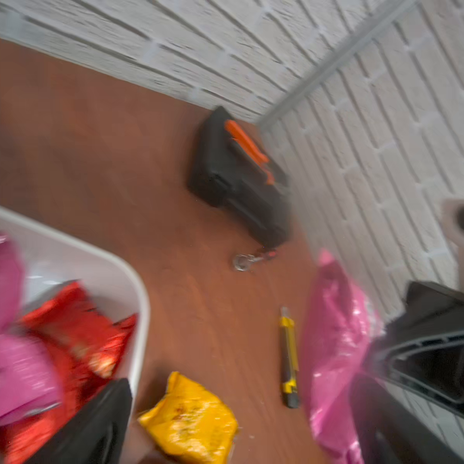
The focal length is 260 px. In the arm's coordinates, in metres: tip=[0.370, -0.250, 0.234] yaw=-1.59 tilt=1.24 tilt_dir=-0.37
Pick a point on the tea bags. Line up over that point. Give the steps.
Tea bags: pixel (69, 320)
Going straight down, the gripper lands at: (62, 411)
Offset right in the picture ~ -0.026 m (measured in the arm's xy plane; from this camera angle, the point appears right of the landing spot)
Offset up in the picture ~ 0.059 m
Picture right, in the arm's axes = (cos(yaw), sin(yaw)) = (cos(-1.59), sin(-1.59)) = (-0.019, -1.000)
Picture up, in the arm's axes = (-sin(yaw), cos(yaw)) = (1.000, -0.019)
Move = offset right * picture right + offset up * picture up = -0.026 * (-0.019, -1.000) + 0.059 * (1.000, -0.019) = (0.059, 0.025) m
Target = tip + move = (0.370, -0.250) + (0.059, 0.025) = (0.429, -0.225) m
Length of the move = sqrt(0.059**2 + 0.025**2) = 0.064 m
Lined up before moving (within 0.02 m)? 0.064 >= 0.02, so no
